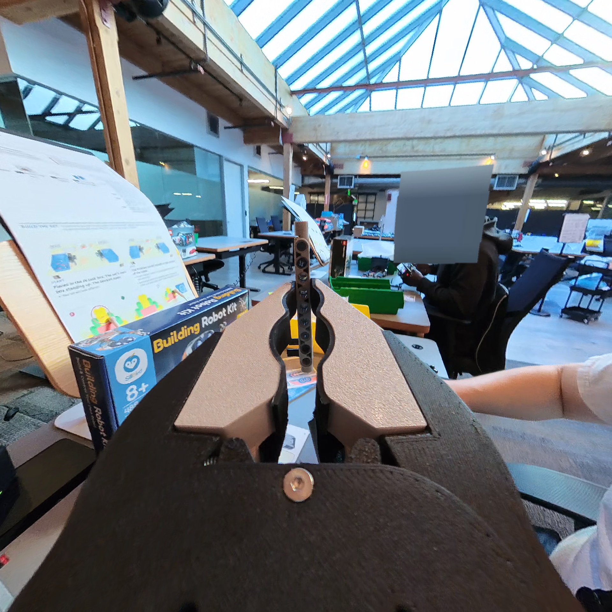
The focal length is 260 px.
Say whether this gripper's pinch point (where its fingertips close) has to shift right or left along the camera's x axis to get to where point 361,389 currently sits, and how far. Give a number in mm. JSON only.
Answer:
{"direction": "right", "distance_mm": 17}

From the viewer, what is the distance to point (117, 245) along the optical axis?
0.460 metres

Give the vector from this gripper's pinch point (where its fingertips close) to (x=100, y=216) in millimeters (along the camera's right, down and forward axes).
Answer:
(-356, -141, 294)

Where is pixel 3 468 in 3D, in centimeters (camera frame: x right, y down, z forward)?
(-42.5, 22.8, 36.0)

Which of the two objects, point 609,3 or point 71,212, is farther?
point 609,3

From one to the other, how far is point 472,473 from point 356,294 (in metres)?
0.985

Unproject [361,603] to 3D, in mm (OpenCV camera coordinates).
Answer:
(8, 43, 38)

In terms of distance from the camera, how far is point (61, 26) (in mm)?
3057

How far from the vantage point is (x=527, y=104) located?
4.715 m

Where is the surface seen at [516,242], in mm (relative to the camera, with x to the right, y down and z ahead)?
(3441, -1046, 4203)

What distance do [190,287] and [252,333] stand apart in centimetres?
59.0

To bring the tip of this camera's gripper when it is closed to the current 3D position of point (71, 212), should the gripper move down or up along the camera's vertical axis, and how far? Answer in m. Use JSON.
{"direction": "up", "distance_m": 0.133}

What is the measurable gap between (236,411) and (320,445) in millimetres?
397

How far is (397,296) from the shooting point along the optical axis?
3.296 feet

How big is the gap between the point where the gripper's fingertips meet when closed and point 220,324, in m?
0.381

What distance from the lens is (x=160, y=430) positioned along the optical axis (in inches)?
2.52

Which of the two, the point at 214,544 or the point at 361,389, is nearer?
the point at 214,544

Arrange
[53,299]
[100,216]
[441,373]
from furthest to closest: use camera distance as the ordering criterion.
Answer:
[441,373], [100,216], [53,299]

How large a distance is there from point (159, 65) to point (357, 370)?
6208 mm

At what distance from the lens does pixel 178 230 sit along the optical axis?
2.149 meters

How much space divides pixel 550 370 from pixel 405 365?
1.761 ft

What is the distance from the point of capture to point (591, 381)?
37.6 centimetres

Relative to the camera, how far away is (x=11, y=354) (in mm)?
1964

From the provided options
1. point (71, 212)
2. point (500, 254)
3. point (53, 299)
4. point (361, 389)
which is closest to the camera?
point (361, 389)

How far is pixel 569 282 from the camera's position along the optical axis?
13.840ft

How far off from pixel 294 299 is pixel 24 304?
1.310 ft

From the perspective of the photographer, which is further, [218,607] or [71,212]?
[71,212]
